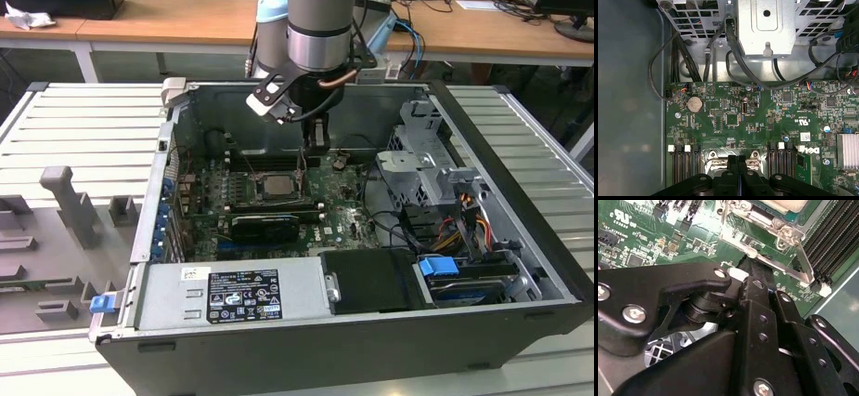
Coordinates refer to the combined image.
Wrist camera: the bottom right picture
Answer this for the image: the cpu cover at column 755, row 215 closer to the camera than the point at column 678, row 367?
no
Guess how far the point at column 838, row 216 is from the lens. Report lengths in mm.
about 184 millimeters
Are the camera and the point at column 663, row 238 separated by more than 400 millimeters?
no
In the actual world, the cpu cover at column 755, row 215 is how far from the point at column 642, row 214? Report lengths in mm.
about 86 millimeters
